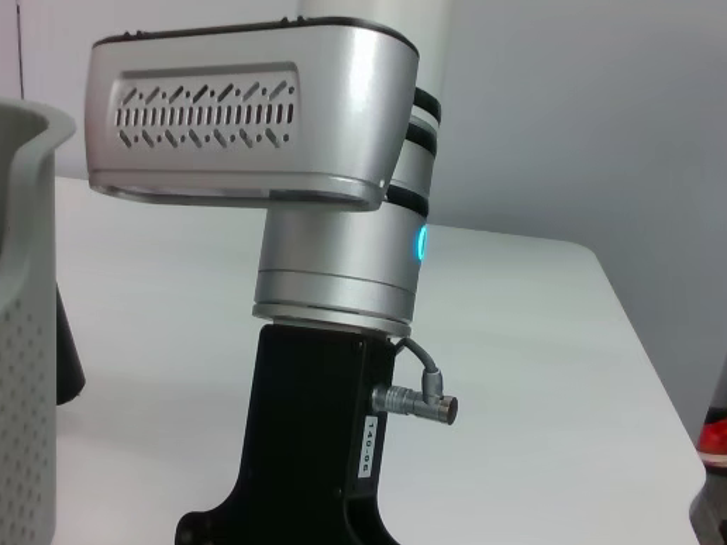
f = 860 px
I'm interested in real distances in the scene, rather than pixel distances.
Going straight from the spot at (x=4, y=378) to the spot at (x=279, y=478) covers 11.2cm.
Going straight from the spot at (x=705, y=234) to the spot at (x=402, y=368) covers 46.1cm.
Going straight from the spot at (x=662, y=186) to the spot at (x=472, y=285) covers 27.0cm.
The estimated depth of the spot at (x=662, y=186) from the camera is 87.0cm.
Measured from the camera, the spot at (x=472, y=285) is 72.2cm away.
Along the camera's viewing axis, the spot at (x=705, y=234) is 88.9cm out.
